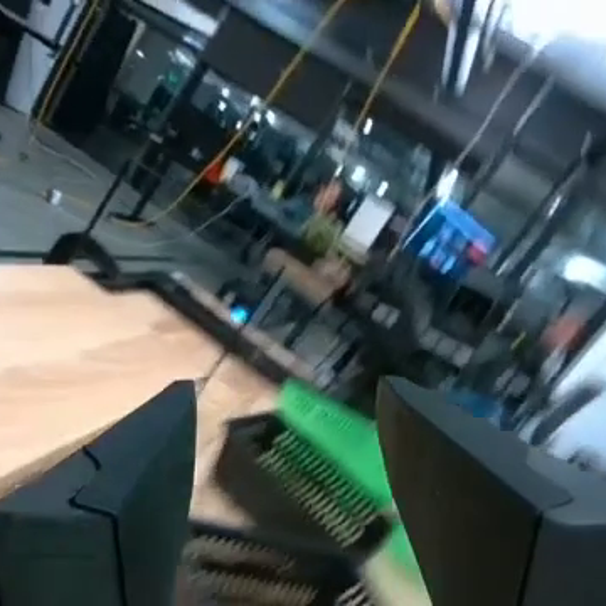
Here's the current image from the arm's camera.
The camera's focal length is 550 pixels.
Input: the black basket at <248, 569> less than 0.6 meters from the end effector fingertips
Output: Yes
